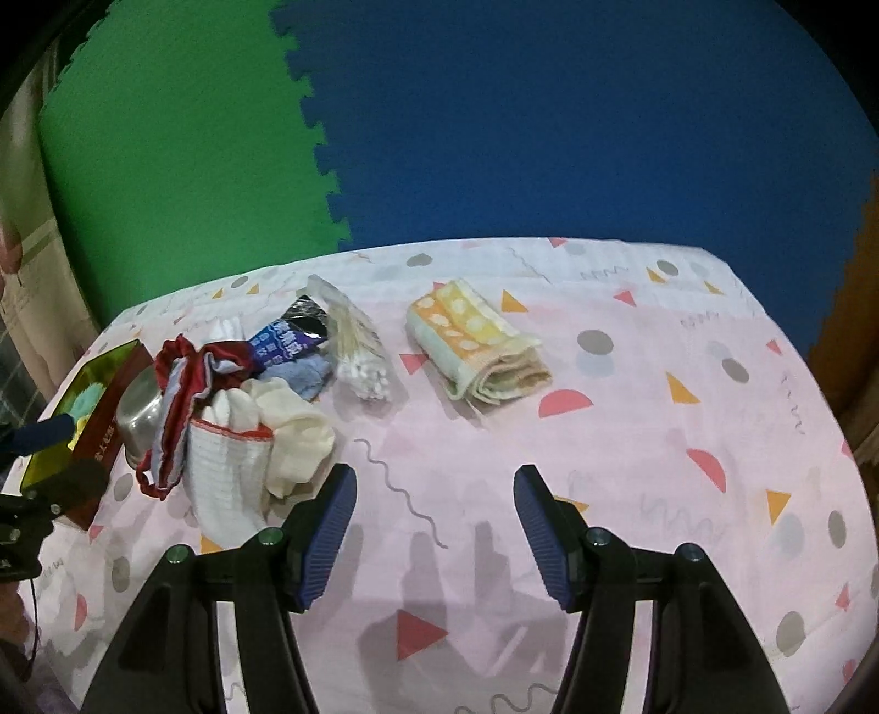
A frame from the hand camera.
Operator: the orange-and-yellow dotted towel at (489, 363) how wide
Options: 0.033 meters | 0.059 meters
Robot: 0.059 meters
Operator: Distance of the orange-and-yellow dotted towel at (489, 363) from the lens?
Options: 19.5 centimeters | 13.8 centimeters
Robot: 19.5 centimeters
